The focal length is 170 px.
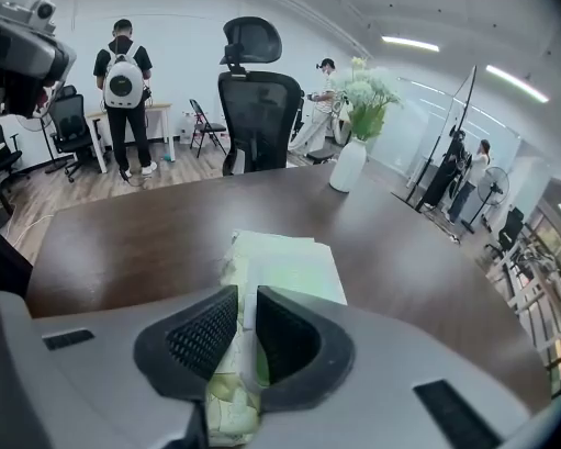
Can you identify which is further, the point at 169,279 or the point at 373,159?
the point at 373,159

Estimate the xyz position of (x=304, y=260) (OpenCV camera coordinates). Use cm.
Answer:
(2.3, 3.4, 15.5)

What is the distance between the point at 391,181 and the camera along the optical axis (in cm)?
327.3

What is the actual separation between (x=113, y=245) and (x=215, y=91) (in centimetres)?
318.5

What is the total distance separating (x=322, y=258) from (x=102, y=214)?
323 mm

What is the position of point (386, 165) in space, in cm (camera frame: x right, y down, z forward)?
(303.0, -156.5, 418.3)

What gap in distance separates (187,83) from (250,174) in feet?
9.572

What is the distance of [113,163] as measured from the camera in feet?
4.978

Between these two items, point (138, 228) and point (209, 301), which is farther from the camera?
point (138, 228)

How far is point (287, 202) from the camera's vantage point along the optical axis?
31.3 cm

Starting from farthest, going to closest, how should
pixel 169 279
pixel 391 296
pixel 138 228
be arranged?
pixel 391 296
pixel 138 228
pixel 169 279

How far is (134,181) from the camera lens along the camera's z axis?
4.374ft

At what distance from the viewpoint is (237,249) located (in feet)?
0.493

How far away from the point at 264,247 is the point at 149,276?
0.132 m

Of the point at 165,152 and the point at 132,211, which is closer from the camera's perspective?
the point at 132,211

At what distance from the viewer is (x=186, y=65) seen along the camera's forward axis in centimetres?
161.2

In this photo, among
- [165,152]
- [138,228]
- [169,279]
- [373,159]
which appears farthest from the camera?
[373,159]

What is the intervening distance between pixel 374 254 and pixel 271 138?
0.653 meters

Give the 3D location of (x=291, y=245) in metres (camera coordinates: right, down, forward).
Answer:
(0.011, 0.021, 0.169)

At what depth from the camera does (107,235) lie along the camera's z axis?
0.503 ft

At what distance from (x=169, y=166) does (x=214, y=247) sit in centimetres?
213.9

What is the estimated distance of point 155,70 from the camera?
1.394 m

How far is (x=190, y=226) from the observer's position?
212 mm
